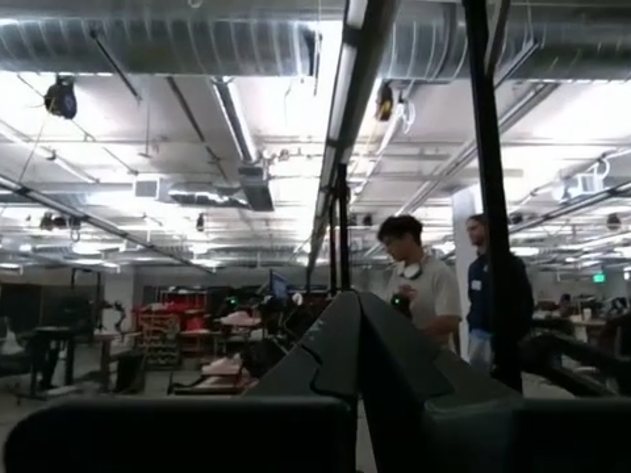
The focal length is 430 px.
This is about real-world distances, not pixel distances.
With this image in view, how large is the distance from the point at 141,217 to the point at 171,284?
88.6 centimetres

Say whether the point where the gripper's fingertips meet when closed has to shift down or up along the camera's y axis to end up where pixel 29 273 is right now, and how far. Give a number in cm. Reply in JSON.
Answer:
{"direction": "down", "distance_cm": 41.7}

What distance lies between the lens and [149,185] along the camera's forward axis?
4648 mm

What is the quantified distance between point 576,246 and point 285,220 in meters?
3.394

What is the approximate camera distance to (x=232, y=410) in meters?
0.034

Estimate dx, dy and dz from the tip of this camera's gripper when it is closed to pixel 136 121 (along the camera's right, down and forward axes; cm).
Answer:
(-145.5, -94.4, 334.1)

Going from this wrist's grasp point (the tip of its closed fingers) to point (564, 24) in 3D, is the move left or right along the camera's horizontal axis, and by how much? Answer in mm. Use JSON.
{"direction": "right", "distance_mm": 1032}

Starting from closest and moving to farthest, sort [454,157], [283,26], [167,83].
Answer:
[283,26], [167,83], [454,157]

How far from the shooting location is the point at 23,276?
497.1cm

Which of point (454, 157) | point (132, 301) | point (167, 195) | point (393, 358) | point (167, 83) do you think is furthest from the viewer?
point (132, 301)

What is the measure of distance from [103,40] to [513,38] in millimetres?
1765

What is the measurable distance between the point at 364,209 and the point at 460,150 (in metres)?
1.487

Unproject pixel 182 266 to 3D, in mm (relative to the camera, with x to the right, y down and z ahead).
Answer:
(-1636, 364, 5255)

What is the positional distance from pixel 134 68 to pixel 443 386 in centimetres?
226.7

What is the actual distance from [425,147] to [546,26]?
73.59 inches

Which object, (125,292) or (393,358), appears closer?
(393,358)

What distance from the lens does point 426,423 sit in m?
0.056

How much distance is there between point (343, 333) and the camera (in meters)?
0.079

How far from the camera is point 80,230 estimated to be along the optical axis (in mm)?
5178

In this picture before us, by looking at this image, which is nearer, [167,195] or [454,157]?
[454,157]

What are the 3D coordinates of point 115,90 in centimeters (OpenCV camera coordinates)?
(-141.3, -103.3, 302.4)

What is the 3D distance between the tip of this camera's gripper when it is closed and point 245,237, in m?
5.195

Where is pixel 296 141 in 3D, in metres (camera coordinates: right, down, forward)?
(-0.163, -0.816, 3.669)

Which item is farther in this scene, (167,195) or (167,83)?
(167,195)

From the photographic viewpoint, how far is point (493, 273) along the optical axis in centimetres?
79.1

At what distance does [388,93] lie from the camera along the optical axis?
2.738 metres

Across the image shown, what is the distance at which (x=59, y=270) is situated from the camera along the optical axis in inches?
200.46
